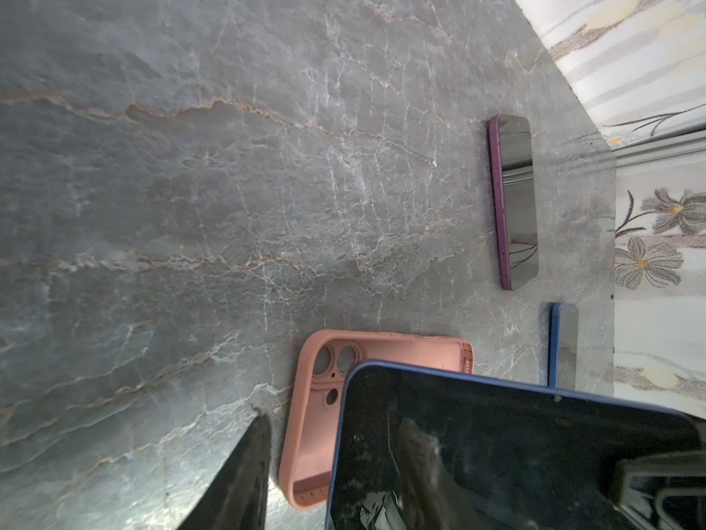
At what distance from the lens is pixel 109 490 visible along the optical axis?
93 mm

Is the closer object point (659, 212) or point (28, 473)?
point (28, 473)

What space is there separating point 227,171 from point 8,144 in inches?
2.41

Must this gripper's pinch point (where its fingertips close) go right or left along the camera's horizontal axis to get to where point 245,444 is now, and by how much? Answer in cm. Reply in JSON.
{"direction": "left", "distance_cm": 2.2}

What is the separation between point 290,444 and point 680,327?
792 millimetres

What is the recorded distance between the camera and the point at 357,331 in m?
0.163

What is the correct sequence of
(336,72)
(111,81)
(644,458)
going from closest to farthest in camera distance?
(111,81)
(644,458)
(336,72)

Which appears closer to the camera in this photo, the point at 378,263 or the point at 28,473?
the point at 28,473

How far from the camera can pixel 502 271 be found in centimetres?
27.6

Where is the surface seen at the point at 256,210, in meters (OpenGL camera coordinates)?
(-0.042, 0.022, -0.126)

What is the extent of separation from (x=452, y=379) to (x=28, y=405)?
138 mm

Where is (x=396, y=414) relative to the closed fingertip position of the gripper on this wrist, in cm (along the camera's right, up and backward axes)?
(2.3, -0.4, -2.2)

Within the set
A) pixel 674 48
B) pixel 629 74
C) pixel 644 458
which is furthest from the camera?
pixel 629 74

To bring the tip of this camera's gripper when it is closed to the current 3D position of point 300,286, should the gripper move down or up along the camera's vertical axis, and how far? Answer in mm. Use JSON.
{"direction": "up", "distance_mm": 40}

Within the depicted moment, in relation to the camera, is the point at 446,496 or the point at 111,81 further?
the point at 111,81

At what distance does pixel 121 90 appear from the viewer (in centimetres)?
9.4

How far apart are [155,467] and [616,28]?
599 millimetres

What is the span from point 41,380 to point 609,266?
2.408ft

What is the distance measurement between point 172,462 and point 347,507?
0.067 meters

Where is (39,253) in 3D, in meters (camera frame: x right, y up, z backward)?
(-0.093, 0.003, -0.082)

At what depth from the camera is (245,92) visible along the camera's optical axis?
123mm

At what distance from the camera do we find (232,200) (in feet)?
0.391

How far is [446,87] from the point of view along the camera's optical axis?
22.3cm

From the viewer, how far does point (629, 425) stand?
0.124 m

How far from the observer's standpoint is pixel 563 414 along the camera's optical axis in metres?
0.122

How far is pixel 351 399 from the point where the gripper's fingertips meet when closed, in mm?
22

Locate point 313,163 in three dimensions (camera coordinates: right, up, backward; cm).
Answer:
(-2.0, 4.7, -14.5)
